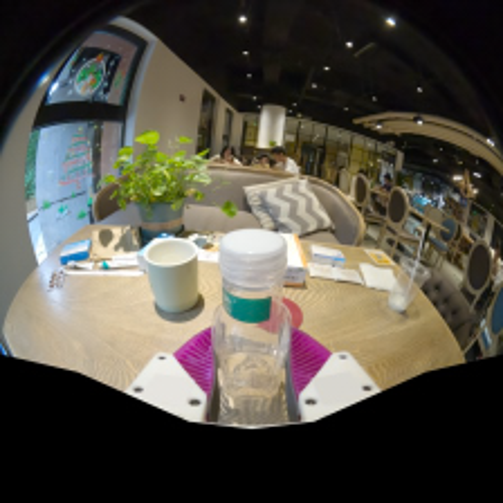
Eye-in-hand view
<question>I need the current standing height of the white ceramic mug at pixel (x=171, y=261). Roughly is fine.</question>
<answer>10 centimetres</answer>
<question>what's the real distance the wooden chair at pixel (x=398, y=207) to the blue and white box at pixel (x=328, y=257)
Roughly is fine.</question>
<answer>218 centimetres</answer>
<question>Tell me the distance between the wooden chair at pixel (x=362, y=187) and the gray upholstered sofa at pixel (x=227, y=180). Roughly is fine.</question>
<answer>213 centimetres</answer>
